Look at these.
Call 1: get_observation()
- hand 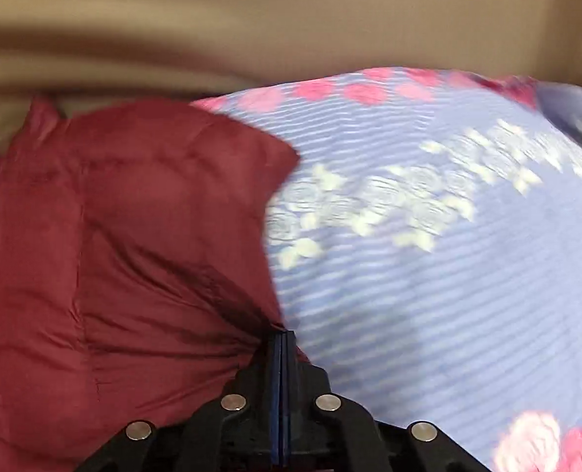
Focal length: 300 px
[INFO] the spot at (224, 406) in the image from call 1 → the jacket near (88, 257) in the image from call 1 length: 9.0 centimeters
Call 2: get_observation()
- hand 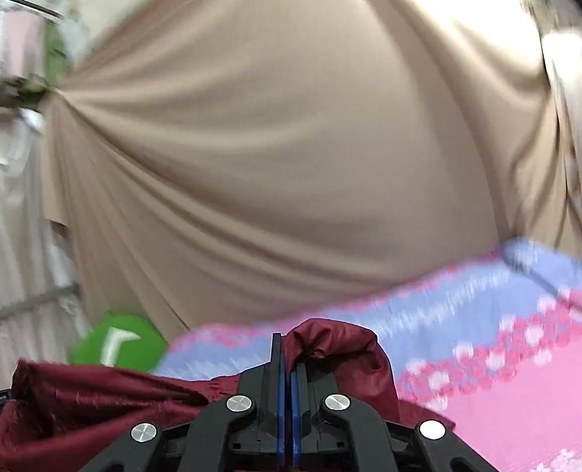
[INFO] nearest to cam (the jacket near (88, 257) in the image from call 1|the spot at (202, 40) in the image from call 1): the jacket near (88, 257) in the image from call 1
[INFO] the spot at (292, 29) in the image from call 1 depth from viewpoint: 19.1 centimeters
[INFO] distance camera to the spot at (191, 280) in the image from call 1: 10.9 centimeters
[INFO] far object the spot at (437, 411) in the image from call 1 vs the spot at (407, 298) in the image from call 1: the spot at (407, 298) in the image from call 1
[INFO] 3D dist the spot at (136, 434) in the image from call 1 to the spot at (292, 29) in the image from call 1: 24.8 centimeters
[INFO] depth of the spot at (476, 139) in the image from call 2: 59.5 centimeters
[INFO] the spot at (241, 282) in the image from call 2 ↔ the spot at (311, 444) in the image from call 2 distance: 77.1 centimeters
